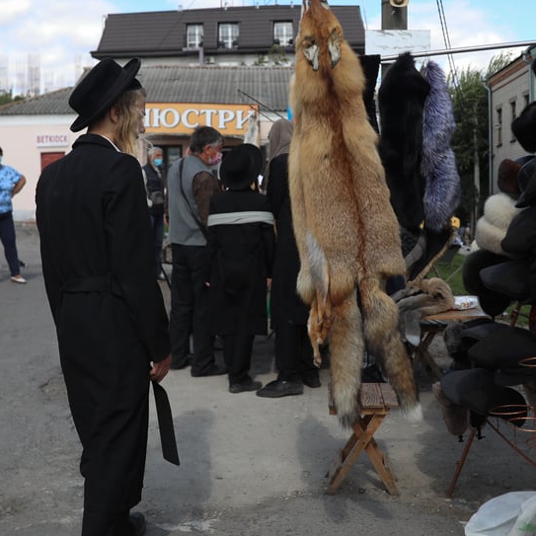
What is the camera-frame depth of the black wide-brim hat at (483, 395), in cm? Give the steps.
Opposite edges: (443, 376), (526, 416)
Physical size across the view ≈ 42.1 cm
Size in the image = √((526 - 443)² + (416 - 376)²) = 92 px
Focal length ≈ 790 px
Distance from the camera = focal length · physical size / size in the image = 790 · 42.1 / 92 = 361.5 cm
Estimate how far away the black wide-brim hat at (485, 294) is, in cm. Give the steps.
Opposite edges: (486, 250), (486, 314)
Physical size across the view ≈ 31.5 cm
Size in the image = 314 - 250 = 64 px
Distance from the camera = focal length · physical size / size in the image = 790 · 31.5 / 64 = 388.8 cm
